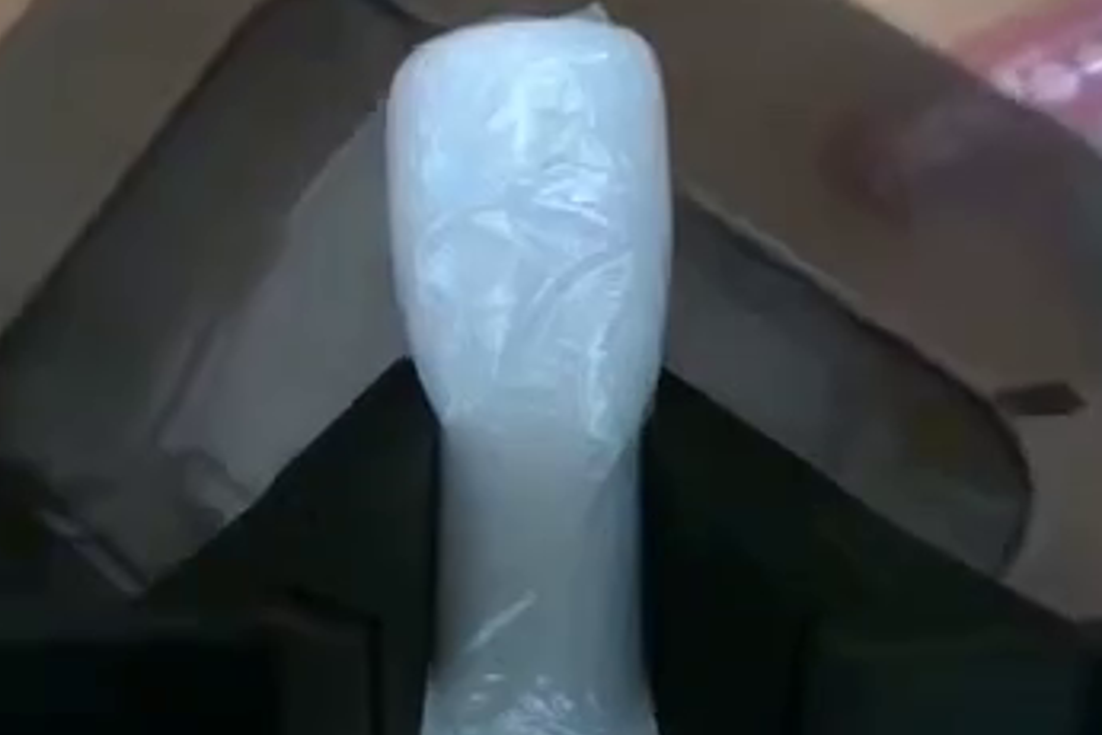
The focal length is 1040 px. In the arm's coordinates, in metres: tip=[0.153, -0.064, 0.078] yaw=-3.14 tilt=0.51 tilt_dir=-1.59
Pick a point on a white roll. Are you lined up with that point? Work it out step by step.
White roll: pixel (525, 100)
Spot straight below the gripper: (507, 403)
Offset right in the picture ≈ -0.001 m
Offset up in the picture ≈ 0.027 m
Picture right, in the arm's axes = (cos(yaw), sin(yaw)) = (cos(-3.14), sin(-3.14)) = (-1.000, -0.002)
Picture up, in the arm's axes = (-sin(yaw), cos(yaw)) = (0.002, -1.000)
Move = offset right × picture right + offset up × picture up = -0.001 × (-1.000, -0.002) + 0.027 × (0.002, -1.000) = (0.001, -0.027) m
Goal = tip + move = (0.153, -0.064) + (0.001, -0.027) = (0.154, -0.091) m
Length of the move = √(0.001² + (-0.027)²) = 0.027 m
Lined up (within 0.02 m)? 0.027 ≥ 0.02, so no
